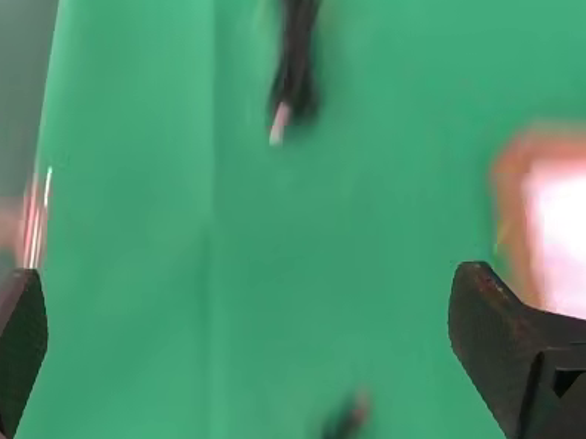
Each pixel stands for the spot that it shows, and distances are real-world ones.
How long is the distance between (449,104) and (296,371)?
0.859 feet

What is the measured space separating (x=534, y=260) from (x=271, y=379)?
230mm

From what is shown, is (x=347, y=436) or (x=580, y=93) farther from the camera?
(x=580, y=93)

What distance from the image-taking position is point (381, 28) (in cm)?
58.0

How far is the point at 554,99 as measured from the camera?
587 mm

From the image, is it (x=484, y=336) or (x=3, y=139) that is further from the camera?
(x=3, y=139)

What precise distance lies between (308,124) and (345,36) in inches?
3.69

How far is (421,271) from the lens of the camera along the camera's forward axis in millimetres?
507

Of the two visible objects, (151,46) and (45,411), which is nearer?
(45,411)

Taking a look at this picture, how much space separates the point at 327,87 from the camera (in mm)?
549

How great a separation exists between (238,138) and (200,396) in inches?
8.06

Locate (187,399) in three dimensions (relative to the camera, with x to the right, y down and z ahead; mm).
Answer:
(-73, 125, 435)

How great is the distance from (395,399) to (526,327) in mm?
360

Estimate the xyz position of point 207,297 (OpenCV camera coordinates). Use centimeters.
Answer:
(-6.3, 5.7, 46.6)

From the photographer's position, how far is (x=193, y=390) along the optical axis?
438mm

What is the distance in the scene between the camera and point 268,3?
568 millimetres

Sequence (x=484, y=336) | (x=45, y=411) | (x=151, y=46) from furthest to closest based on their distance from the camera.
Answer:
(x=151, y=46) > (x=45, y=411) > (x=484, y=336)

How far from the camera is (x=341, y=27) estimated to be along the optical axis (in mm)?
572

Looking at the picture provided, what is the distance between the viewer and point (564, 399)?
0.10 m

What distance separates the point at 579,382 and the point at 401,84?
0.48m

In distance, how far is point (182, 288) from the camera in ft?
1.52

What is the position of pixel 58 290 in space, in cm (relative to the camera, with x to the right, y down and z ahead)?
(-16.9, 5.1, 44.6)

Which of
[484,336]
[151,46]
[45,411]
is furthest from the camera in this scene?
[151,46]
